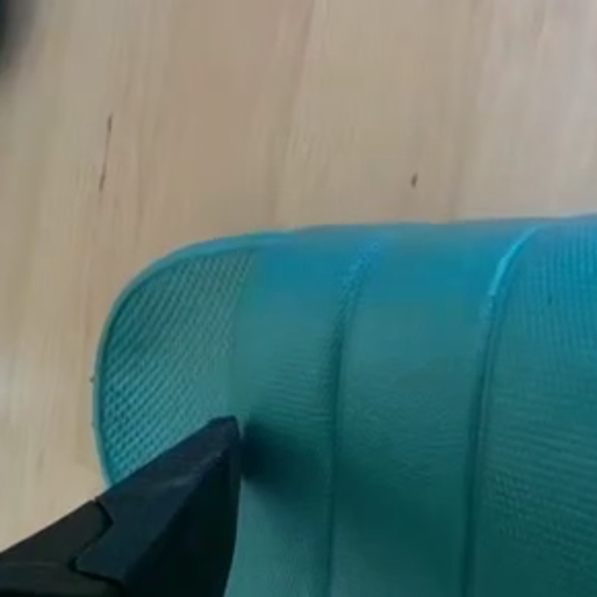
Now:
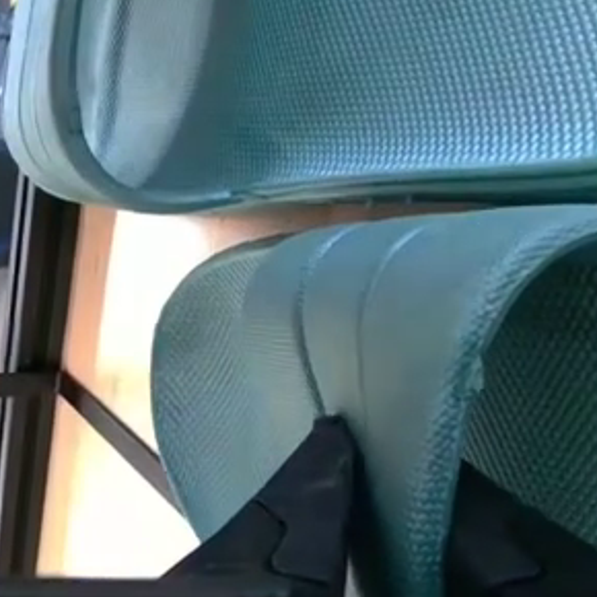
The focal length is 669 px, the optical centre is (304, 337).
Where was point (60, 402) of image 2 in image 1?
out of view
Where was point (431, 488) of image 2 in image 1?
on the gripper
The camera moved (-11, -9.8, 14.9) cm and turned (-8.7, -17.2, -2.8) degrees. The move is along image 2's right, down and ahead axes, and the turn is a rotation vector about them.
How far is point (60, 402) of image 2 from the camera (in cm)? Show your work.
Match in image 1: out of view, so can't triangulate
Depth by eye ≈ 29.3 cm
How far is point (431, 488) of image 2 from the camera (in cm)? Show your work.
Match in image 1: it moves with the camera, so can't triangulate
Depth by eye ≈ 7.7 cm
